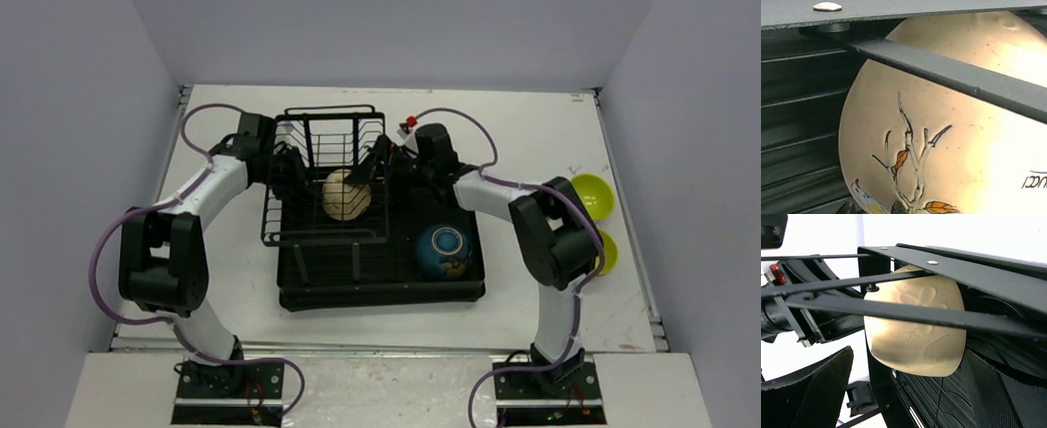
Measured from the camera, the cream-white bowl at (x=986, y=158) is 0.141 m away.
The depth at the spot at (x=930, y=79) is 0.111 m.
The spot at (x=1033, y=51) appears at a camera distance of 0.151 m.
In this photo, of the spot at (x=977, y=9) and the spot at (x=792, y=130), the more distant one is the spot at (x=792, y=130).
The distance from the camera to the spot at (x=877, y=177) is 0.153 m.
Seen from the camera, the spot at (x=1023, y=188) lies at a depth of 0.145 m.
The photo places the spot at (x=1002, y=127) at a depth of 0.141 m.
